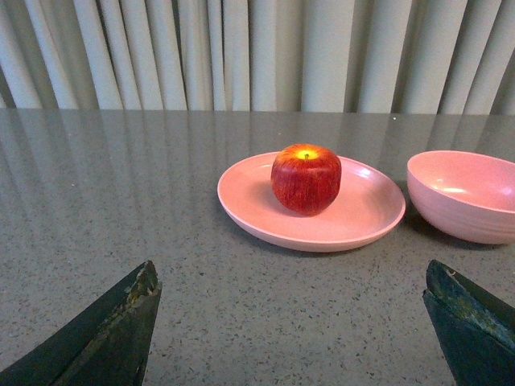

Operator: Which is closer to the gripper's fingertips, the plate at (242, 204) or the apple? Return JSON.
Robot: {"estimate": "apple"}
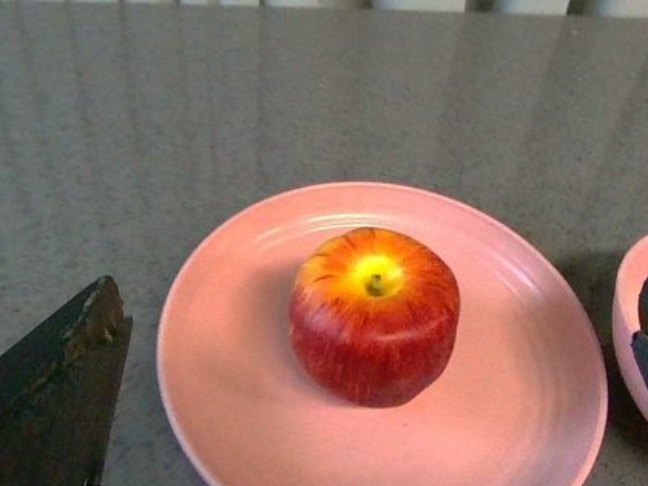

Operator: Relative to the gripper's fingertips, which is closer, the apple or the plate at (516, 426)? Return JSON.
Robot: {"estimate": "apple"}
